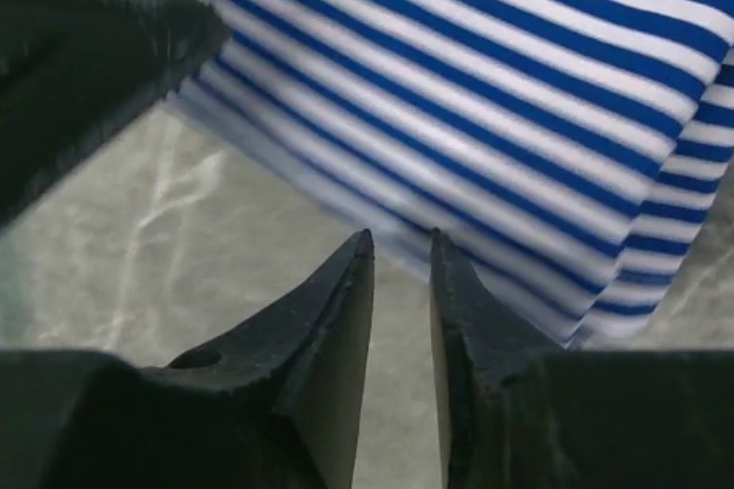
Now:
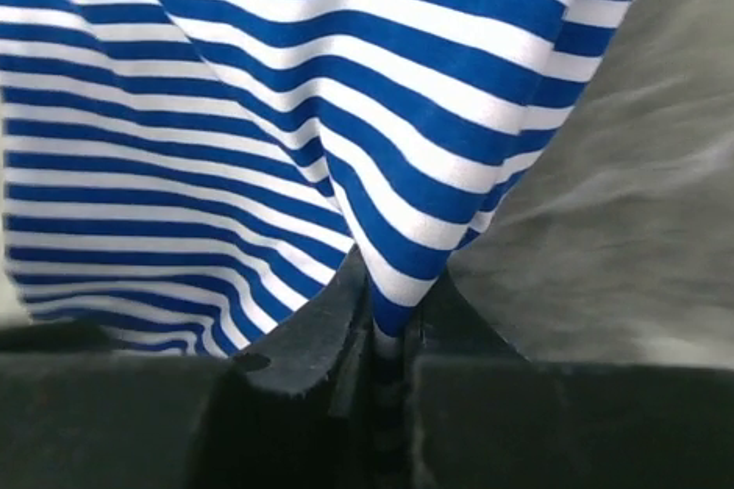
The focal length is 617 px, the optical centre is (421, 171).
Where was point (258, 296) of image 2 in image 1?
hidden
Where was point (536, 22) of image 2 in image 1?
moved
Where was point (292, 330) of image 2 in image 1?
on the gripper
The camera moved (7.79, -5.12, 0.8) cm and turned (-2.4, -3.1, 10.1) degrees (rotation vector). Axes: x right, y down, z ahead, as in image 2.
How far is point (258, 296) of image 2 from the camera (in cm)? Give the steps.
Same point in image 1: hidden, so can't triangulate
Depth by eye ≈ 18.4 cm
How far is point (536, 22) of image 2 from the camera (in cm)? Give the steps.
Same point in image 1: it moved, so can't triangulate
Depth by eye ≈ 10.0 cm
